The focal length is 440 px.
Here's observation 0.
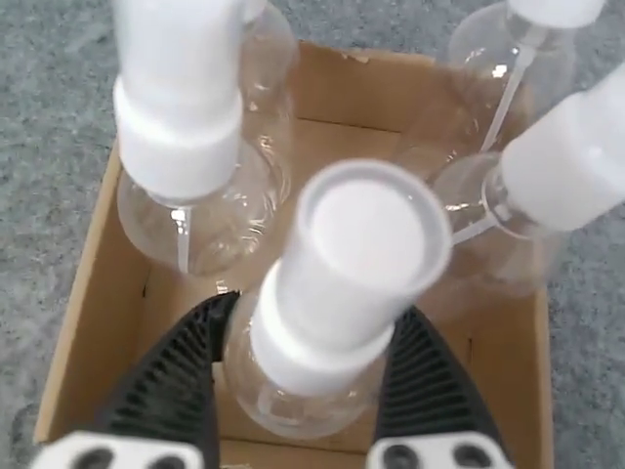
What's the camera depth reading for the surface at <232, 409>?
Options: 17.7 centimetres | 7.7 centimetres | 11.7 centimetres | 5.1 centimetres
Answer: 17.7 centimetres
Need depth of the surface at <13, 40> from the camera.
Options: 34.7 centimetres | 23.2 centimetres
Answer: 23.2 centimetres
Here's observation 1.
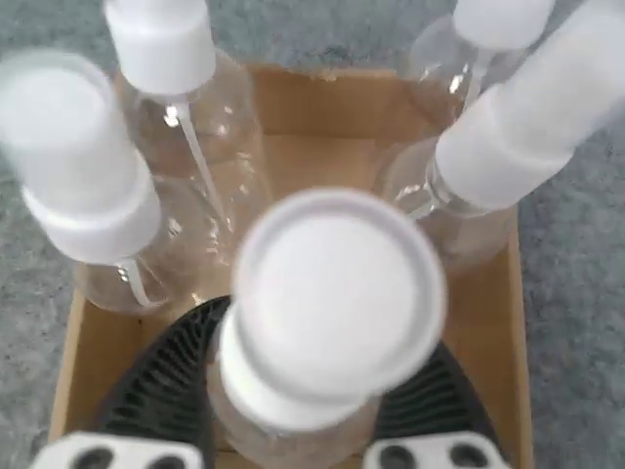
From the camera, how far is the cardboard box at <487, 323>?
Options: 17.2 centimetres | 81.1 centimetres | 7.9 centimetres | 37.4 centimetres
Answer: 17.2 centimetres
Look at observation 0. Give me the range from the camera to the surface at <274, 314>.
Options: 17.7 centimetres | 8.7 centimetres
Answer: 8.7 centimetres
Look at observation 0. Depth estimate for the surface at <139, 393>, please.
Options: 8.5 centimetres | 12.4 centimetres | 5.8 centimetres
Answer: 8.5 centimetres
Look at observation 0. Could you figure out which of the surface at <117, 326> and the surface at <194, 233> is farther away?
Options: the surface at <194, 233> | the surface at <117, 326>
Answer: the surface at <117, 326>
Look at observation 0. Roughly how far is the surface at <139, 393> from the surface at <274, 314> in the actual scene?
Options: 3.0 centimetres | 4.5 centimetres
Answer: 3.0 centimetres
